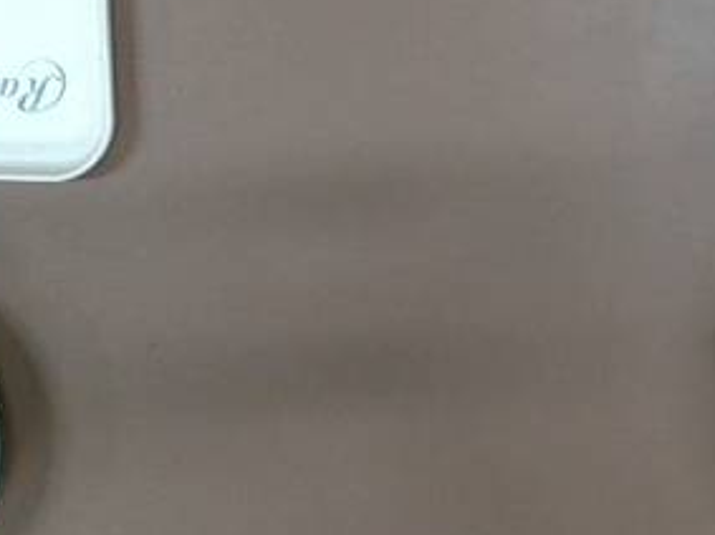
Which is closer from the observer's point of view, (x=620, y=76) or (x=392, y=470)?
(x=620, y=76)

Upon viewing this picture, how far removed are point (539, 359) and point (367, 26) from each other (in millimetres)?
194

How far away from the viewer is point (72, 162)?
550mm

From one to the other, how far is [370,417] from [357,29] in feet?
0.68

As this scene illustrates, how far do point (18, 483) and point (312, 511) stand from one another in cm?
16.9

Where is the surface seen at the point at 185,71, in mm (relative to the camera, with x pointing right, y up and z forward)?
(-87, 102, 529)

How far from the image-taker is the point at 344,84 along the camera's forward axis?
0.51 meters

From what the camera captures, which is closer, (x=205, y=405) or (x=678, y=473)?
(x=678, y=473)

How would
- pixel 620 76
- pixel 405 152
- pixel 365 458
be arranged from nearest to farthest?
pixel 620 76 → pixel 405 152 → pixel 365 458

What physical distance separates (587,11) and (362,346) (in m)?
0.21

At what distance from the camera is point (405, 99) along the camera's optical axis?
504mm

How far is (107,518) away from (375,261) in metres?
0.22

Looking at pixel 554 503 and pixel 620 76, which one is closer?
pixel 620 76

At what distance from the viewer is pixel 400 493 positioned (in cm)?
54.5

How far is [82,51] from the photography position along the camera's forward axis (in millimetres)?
538

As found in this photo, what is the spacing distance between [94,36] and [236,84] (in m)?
0.08

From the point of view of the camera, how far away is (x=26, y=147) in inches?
21.84

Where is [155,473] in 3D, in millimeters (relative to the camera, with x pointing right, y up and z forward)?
(-110, -115, 578)

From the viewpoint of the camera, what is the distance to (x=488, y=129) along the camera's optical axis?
0.50 m

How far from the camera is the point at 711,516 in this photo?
0.51 m

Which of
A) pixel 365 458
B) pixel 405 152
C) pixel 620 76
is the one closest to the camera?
pixel 620 76

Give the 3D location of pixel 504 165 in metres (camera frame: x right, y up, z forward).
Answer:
(0.075, 0.053, 0.498)

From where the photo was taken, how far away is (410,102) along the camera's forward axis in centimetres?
50.4
